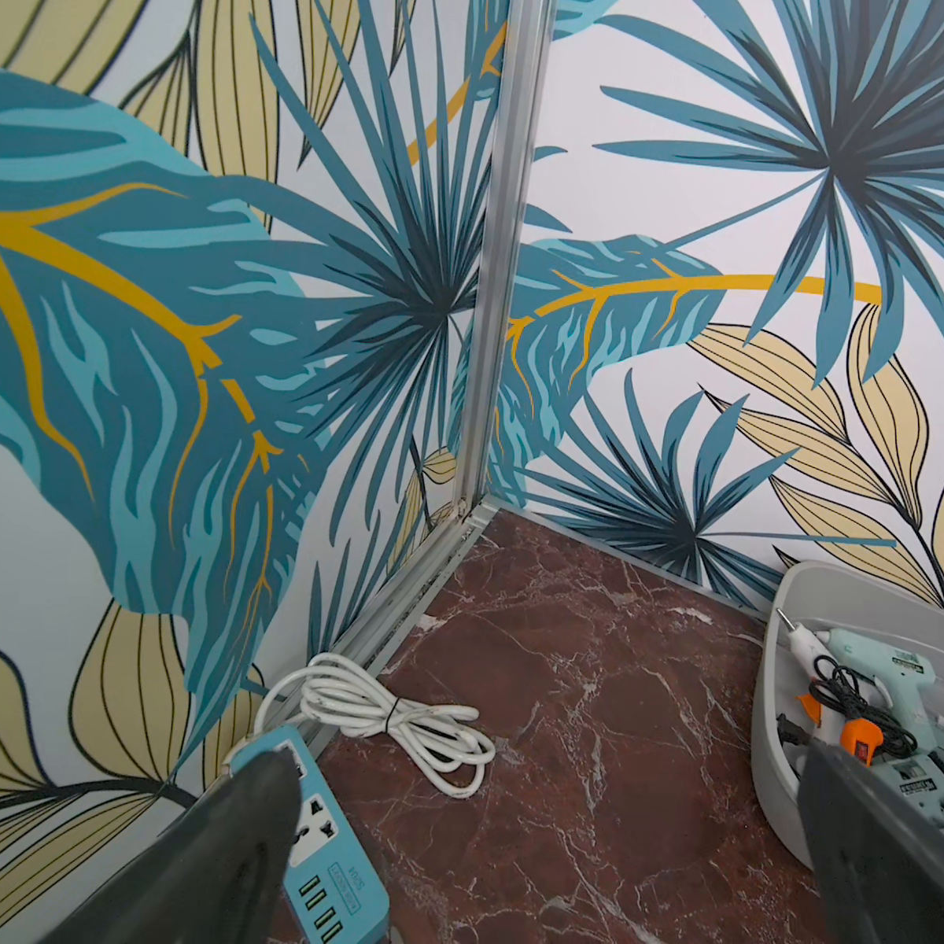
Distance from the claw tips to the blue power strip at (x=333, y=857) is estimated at 14.6 inches.
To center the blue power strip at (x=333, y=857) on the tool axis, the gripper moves 5.9 inches to the left and 11.9 inches down.
